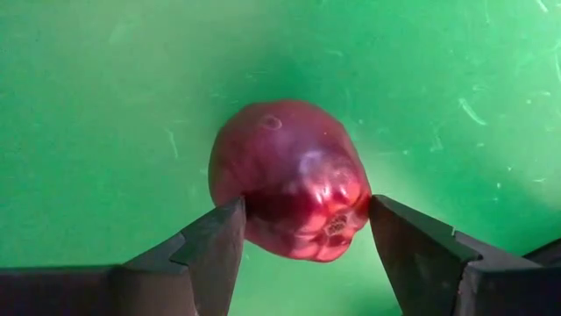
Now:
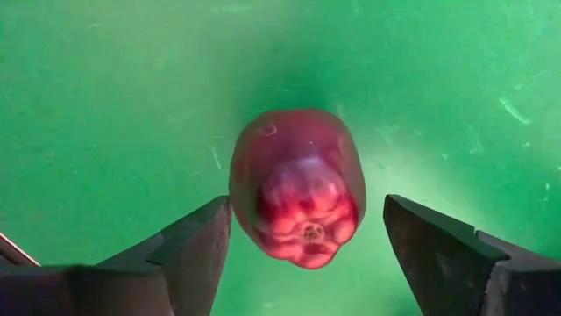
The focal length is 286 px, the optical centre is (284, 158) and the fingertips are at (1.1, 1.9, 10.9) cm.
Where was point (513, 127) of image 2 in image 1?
[469, 127]
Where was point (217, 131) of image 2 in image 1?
[176, 115]
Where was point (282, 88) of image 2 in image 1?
[246, 75]
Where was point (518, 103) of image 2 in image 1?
[475, 104]
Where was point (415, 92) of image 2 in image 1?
[381, 88]
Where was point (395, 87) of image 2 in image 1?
[362, 82]
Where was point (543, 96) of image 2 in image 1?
[498, 97]
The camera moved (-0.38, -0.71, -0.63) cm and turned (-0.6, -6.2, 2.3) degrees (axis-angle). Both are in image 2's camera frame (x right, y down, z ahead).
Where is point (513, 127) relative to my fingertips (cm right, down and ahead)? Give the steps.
Match in image 1: (469, 127)
Lens distortion: small
Corrected for the turn = (469, 127) rotated by (0.6, 6.2, -2.3) degrees = (515, 113)
Parallax in y = 113 - 127 = -14 px
Pixels from centre = 113 - 158 = -45 px
Depth = (focal length × move down - pixels from centre × move ahead) / parallax = (286 × (-0.71) - (-45) × (-0.63)) / (-14) = (-203.06 - 28.35) / (-14) = -231.41 / (-14) = 16.5 cm
Right of the camera ≈ 13.4 cm
Down from the camera ≈ -1.8 cm
From the fingertips = (right, down, depth) - fingertips = (13.4, -1.8, 16.5) - (1.1, 1.9, 10.9) = (12.3, -3.7, 5.6) cm
Between the fingers? no
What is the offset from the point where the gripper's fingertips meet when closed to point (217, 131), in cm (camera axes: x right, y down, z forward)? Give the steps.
Match in image 1: (176, 115)
Lens distortion: small
Corrected for the turn = (176, 115) rotated by (0.6, 6.2, -2.3) degrees = (208, 117)
Parallax in y = 117 - 131 = -14 px
Pixels from centre = 117 - 158 = -41 px
Depth = (focal length × move down - pixels from centre × move ahead) / parallax = (286 × (-0.71) - (-41) × (-0.63)) / (-14) = (-203.06 - 25.83) / (-14) = -228.89 / (-14) = 16.3 cm
Right of the camera = (x - centre x) × depth / focal length = (217 - 284) × 16.3 / 286 = -3.8 cm
Down from the camera = (y - centre y) × depth / focal length = (131 - 158) × 16.3 / 286 = -1.5 cm
From the fingertips = (right, down, depth) - fingertips = (-3.8, -1.5, 16.3) - (1.1, 1.9, 10.9) = (-4.9, -3.4, 5.4) cm
Between the fingers? no
